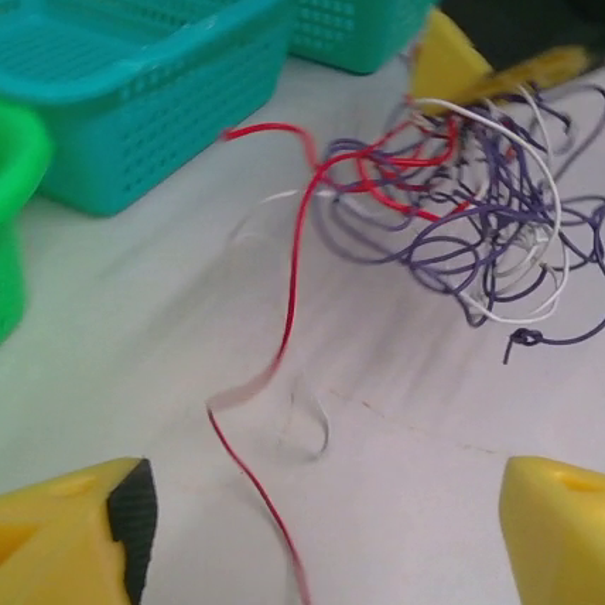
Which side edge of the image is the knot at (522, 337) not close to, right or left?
left
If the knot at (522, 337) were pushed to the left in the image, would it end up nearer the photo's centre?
yes
